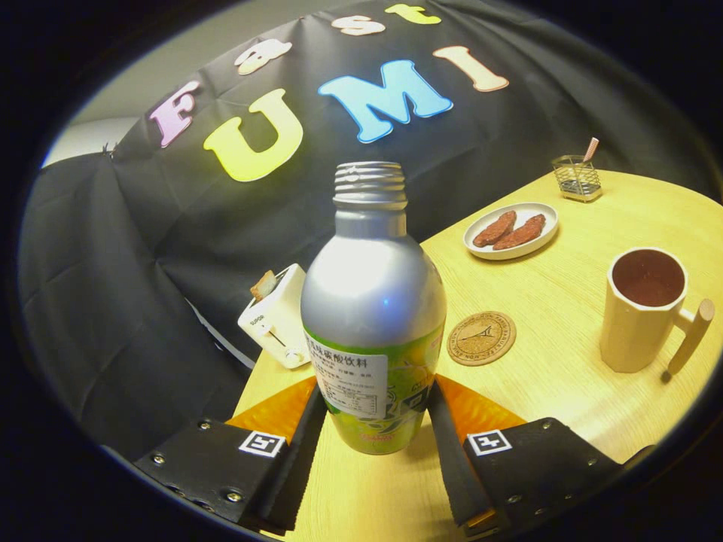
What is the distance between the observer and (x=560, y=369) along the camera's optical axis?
0.18 metres

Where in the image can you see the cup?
(645, 310)

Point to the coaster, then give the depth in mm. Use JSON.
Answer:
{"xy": [483, 338], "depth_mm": 286}

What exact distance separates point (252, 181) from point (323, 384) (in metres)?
0.71

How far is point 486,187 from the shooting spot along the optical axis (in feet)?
2.20

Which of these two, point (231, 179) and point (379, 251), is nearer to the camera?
point (379, 251)

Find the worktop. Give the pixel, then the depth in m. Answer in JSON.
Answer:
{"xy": [568, 362], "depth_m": 0.181}

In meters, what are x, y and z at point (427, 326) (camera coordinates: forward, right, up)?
(0.087, 0.024, -0.023)

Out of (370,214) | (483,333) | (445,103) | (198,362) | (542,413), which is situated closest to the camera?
(370,214)

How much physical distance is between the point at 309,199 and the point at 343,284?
25.56 inches

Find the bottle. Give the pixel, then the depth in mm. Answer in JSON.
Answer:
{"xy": [373, 316], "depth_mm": 81}

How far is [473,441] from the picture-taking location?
6.1cm

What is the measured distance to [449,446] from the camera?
70 millimetres

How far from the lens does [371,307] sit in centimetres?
8.1

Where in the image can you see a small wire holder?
(577, 178)

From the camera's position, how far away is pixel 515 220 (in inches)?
18.48

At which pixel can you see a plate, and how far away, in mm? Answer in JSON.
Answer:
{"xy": [510, 231], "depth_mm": 455}

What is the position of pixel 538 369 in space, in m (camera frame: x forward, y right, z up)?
(0.200, 0.195, -0.125)

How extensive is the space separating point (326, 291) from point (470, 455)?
87 mm

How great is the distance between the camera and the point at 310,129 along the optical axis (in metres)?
0.59

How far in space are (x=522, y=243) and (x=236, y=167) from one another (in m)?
0.77

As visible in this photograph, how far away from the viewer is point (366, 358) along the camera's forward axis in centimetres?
8.5

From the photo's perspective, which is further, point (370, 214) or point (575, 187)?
point (575, 187)
